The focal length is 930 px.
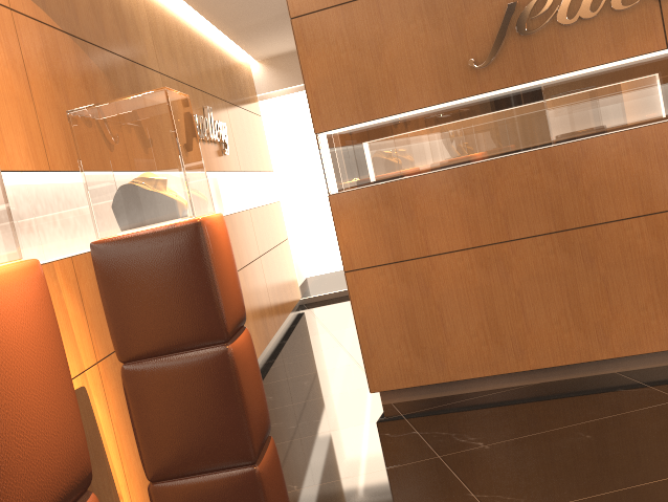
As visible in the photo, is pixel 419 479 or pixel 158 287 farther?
pixel 419 479

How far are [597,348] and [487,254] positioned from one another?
88 cm

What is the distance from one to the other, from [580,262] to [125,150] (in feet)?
10.7

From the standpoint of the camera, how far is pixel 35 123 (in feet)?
13.7

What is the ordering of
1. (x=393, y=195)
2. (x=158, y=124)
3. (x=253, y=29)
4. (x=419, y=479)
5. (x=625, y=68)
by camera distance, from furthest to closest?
(x=253, y=29)
(x=393, y=195)
(x=625, y=68)
(x=419, y=479)
(x=158, y=124)

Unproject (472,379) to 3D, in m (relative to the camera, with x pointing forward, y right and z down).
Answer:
(6.08, 0.90, 0.84)

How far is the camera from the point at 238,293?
3.77 meters

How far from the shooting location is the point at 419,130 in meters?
5.92

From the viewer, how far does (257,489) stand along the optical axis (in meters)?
3.54

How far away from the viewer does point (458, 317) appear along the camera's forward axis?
6.00 meters

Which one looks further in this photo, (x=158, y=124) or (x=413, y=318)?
(x=413, y=318)

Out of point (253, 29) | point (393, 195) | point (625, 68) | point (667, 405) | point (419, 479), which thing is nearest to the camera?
point (419, 479)

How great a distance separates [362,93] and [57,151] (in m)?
2.24

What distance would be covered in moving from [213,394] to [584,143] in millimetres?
3154

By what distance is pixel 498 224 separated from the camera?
5.87 meters

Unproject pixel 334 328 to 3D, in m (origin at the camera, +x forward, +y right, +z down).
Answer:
(10.00, 0.00, 0.84)

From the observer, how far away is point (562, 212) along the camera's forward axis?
577cm

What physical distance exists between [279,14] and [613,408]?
19.3 feet

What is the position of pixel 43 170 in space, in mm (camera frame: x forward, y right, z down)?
(4153, -1315, -366)

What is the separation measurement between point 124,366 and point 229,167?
18.8 ft

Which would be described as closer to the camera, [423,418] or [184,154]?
[184,154]

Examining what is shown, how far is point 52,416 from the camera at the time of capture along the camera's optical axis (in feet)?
5.53

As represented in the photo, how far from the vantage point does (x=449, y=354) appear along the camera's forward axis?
6038mm
